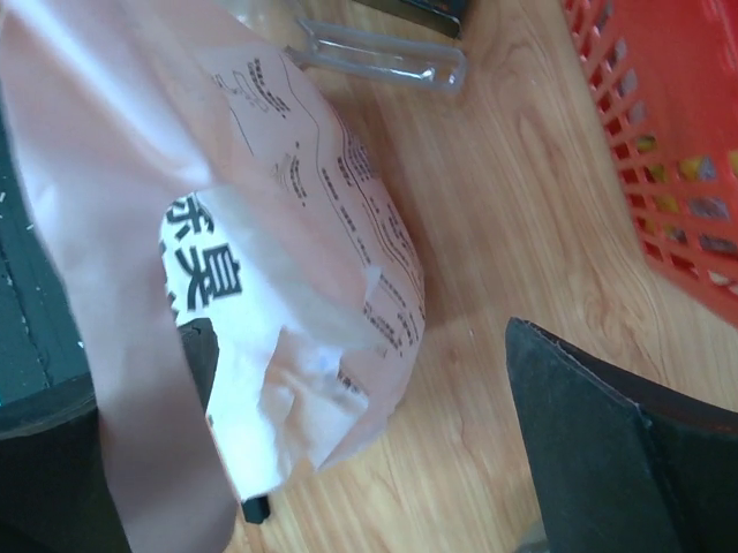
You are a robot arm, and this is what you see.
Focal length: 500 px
The pinkish-cream bag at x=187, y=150, relative to the gripper: left side or right side?

left

what depth is the pinkish-cream bag at
(Unit: cm)

roughly 10.8 cm

